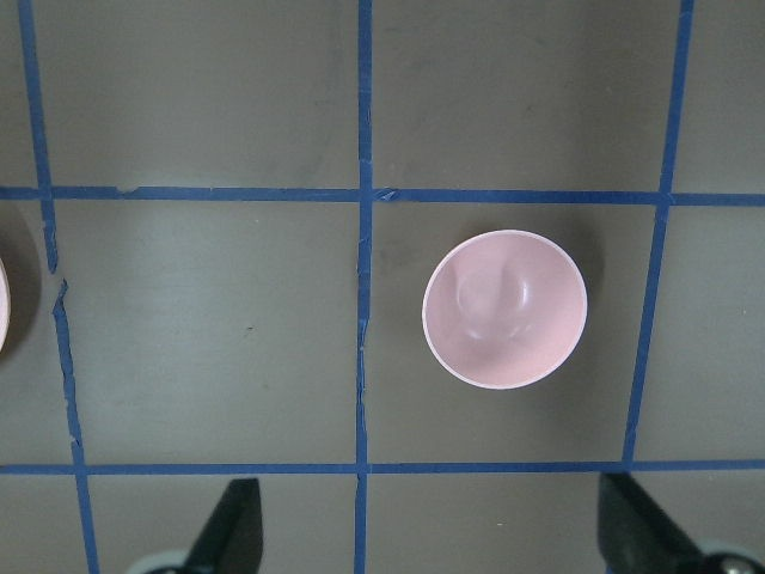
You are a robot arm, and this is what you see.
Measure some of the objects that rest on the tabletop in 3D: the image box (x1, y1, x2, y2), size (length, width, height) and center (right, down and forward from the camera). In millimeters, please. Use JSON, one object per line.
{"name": "pink bowl", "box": [422, 230, 587, 389], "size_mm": [120, 110, 51], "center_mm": [93, 17, 435]}

